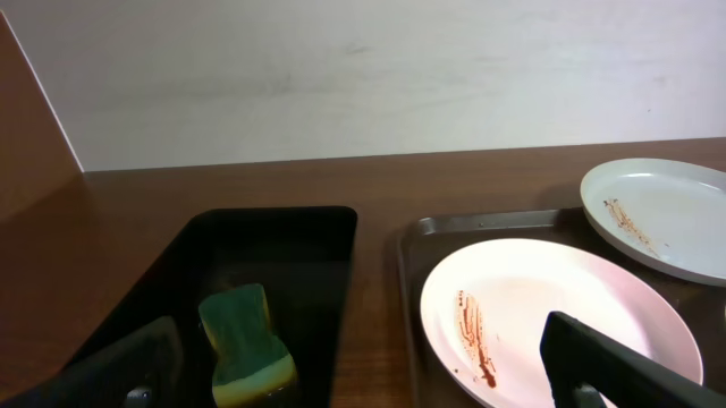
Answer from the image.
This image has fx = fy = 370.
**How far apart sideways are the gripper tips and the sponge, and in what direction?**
2.9 inches left

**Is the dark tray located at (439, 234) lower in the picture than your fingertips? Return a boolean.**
false

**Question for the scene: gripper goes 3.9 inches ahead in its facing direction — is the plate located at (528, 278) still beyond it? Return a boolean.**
true

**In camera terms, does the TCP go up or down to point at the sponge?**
down

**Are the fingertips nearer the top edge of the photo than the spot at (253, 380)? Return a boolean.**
true

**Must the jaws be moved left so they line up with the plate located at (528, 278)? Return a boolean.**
false

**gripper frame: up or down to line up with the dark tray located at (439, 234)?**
down

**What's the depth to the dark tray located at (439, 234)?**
16.4 inches

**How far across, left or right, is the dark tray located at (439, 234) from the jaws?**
3.3 inches right

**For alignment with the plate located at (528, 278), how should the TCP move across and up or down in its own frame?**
6.0 inches right, then 5.5 inches down

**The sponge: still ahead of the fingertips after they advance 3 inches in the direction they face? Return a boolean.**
true

